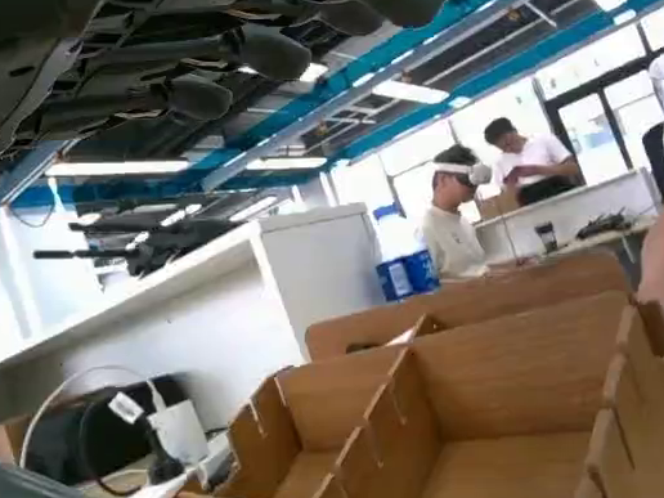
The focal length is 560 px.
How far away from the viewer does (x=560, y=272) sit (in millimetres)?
240

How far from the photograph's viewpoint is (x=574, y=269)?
0.775 ft

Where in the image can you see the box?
[506, 380]

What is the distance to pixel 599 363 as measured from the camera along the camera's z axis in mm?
216

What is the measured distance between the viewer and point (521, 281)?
0.827 ft
